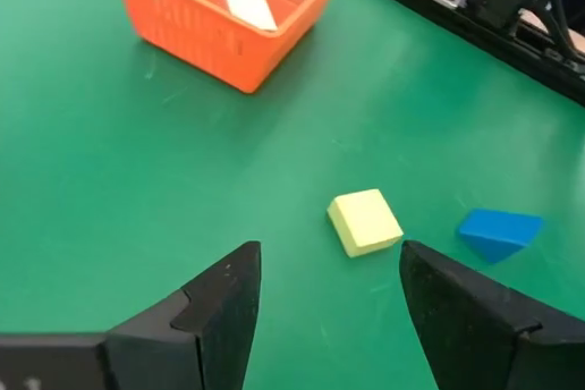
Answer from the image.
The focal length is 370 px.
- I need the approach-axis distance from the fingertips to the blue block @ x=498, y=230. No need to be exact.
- about 0.10 m
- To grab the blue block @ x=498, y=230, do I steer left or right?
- right
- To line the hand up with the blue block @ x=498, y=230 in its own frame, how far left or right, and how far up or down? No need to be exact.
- right 0.11 m, then down 0.04 m
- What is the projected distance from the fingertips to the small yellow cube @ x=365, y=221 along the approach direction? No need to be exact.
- about 0.08 m
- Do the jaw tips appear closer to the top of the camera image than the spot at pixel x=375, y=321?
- yes
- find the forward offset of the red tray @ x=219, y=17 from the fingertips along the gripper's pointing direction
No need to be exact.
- about 0.13 m
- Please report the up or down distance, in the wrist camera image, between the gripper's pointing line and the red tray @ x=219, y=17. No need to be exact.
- up 0.08 m
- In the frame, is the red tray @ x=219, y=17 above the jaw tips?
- yes
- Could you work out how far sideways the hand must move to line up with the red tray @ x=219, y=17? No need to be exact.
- left 0.05 m
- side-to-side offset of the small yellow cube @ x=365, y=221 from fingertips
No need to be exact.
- right 0.03 m
